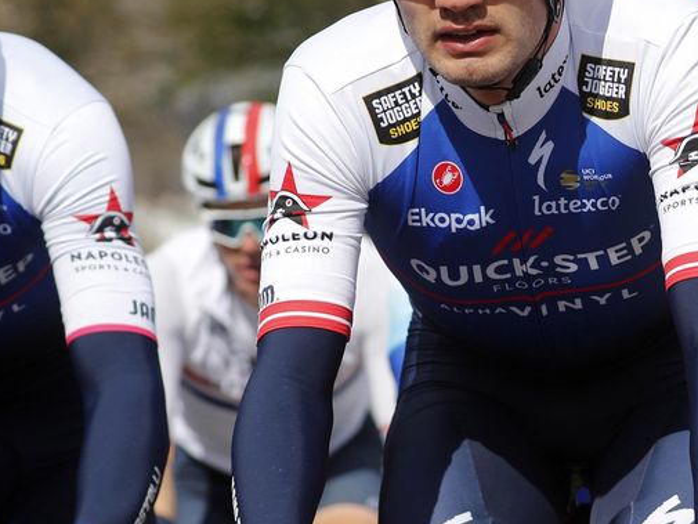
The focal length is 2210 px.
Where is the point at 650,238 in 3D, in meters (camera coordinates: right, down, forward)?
(0.63, -0.05, 4.59)

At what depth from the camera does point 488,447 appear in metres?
4.58

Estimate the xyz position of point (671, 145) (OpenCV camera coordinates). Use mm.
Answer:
(632, -228, 4324)

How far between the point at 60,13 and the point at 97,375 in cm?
2249

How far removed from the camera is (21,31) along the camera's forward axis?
82.7ft

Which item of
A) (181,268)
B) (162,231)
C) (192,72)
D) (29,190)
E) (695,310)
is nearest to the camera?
(695,310)

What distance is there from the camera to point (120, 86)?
104ft

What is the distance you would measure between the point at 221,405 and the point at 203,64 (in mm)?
33226

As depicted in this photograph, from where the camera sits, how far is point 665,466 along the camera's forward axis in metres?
4.45

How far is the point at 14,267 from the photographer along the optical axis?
5.45 metres

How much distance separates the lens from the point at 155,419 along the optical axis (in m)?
4.68

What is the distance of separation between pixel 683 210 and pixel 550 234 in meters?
0.37

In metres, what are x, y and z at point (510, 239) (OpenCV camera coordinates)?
(0.33, -0.05, 4.50)

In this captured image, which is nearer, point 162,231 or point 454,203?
point 454,203

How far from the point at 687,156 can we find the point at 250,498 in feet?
3.55

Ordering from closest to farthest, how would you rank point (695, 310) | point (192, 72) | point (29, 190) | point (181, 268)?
point (695, 310)
point (29, 190)
point (181, 268)
point (192, 72)

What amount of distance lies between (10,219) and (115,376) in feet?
2.45

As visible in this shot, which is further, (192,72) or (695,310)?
(192,72)

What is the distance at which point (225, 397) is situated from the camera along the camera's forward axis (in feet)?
25.9

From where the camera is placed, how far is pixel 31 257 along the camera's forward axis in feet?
18.0

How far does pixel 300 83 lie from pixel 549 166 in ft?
1.73

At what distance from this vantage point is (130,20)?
29964 millimetres

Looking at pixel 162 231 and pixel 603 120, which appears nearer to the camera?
pixel 603 120
